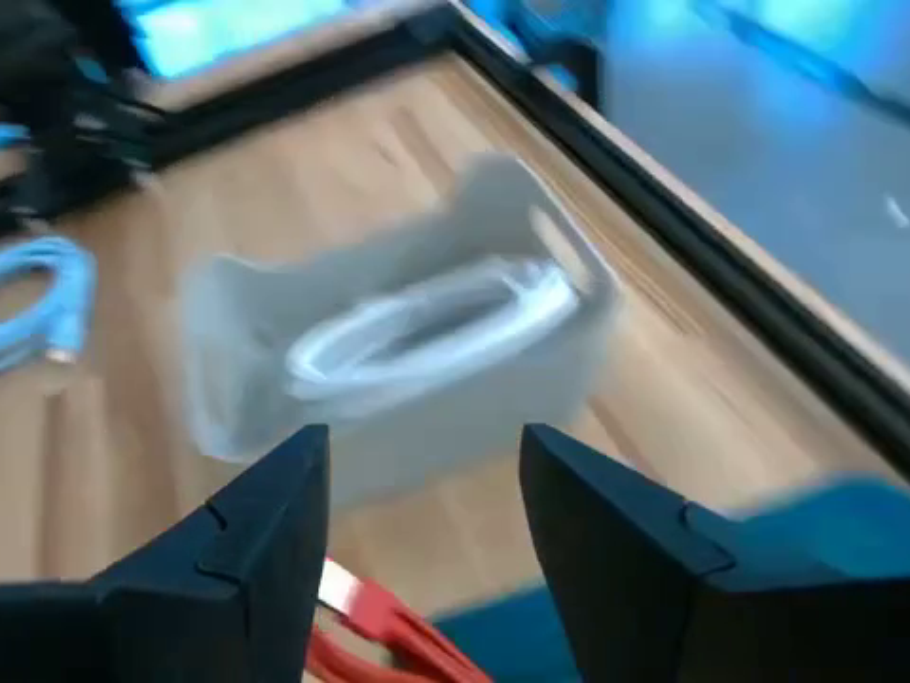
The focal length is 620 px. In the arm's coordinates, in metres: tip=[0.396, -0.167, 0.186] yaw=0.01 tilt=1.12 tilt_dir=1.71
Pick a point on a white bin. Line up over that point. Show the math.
White bin: pixel (402, 361)
Where the gripper would land: (502, 659)
Error right in the picture ~ -0.022 m
Error up in the picture ~ 0.101 m
Picture right, in the arm's axes = (cos(yaw), sin(yaw)) = (cos(0.01), sin(0.01)) = (1.000, 0.010)
Picture up, in the arm's axes = (-sin(yaw), cos(yaw)) = (-0.010, 1.000)
Move = error right * picture right + error up * picture up = -0.022 * (1.000, 0.010) + 0.101 * (-0.010, 1.000) = (-0.023, 0.101) m
Target = tip + move = (0.396, -0.167) + (-0.023, 0.101) = (0.373, -0.066) m
Distance to move = sqrt((-0.023)**2 + 0.101**2) = 0.104 m
Lined up already (within 0.02 m)? 0.104 >= 0.02, so no
